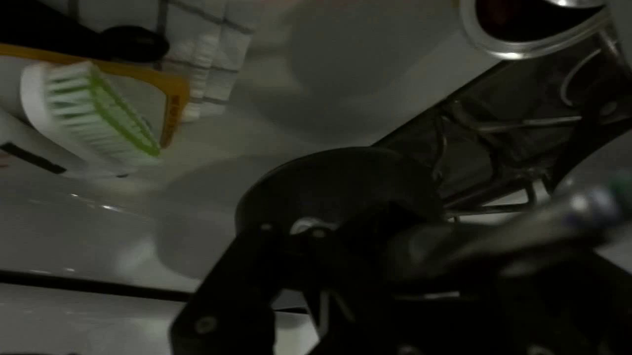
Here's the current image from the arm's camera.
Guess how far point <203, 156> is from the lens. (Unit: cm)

35.3 cm

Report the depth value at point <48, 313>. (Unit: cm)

29.8 cm

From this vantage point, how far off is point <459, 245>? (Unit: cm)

11.3 cm

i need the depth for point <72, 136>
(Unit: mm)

184 mm

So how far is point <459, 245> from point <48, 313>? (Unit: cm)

33.7 cm

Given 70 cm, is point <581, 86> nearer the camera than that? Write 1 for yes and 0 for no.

1

